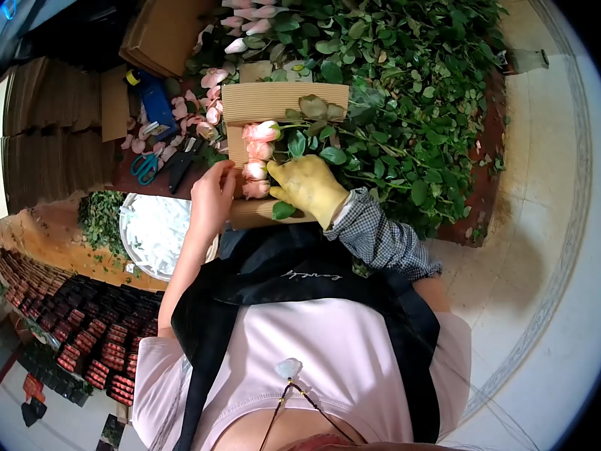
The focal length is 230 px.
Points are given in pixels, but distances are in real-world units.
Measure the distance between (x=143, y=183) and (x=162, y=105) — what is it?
212 millimetres

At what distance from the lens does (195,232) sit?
1.115ft

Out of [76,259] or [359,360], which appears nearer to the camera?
[359,360]

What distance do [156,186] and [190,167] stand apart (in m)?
0.108

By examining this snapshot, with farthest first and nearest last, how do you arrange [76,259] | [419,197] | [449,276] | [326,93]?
1. [76,259]
2. [449,276]
3. [419,197]
4. [326,93]

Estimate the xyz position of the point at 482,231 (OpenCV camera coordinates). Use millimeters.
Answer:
(827, 30, 799)

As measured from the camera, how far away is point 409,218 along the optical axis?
0.553 m

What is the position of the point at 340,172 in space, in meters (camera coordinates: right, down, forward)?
(0.078, -0.101, 0.437)

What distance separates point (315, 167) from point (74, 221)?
6.714ft

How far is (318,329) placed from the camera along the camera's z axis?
8.47 inches

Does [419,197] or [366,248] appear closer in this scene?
[366,248]

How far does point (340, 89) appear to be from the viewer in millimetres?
339

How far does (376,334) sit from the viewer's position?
8.21 inches

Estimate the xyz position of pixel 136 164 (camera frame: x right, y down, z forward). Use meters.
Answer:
(-0.428, -0.163, 0.482)

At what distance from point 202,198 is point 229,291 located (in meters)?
0.165

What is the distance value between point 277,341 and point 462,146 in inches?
29.03

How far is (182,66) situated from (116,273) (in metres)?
1.758

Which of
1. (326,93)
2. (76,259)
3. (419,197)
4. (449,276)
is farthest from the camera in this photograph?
(76,259)

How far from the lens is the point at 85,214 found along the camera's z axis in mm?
1175

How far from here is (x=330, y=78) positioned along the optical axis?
0.444m

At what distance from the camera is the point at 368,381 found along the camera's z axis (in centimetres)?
17.3

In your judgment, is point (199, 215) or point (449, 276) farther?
point (449, 276)

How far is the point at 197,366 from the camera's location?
16.4cm
